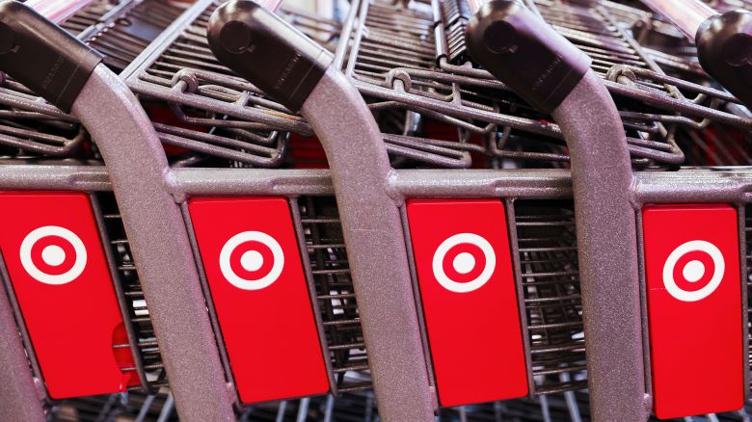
how far is it the red plastic placard at 693,308 to the spot at 597,155
Use cm. Answer: ~22 centimeters
Please determine how far apart the spot at 111,340 and the spot at 568,65 are. Use cm. Answer: ~58 centimeters
Tell me how far into the scene the spot at 568,65 sits, measured from the camera. Use cm. Answer: ~95 centimeters
depth from camera for the red plastic placard at 693,308
Use cm. Answer: ~108 centimeters
Give me the depth of the spot at 268,224. Use cm. Answer: ~105 centimeters
